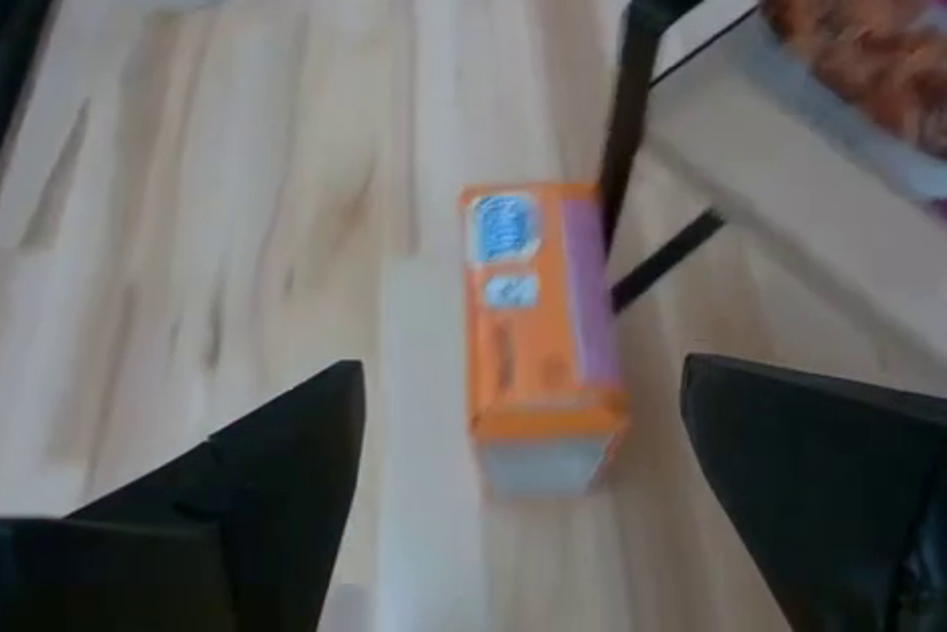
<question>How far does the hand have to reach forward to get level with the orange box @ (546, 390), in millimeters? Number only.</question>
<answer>42</answer>
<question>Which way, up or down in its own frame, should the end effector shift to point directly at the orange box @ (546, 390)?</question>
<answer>down</answer>
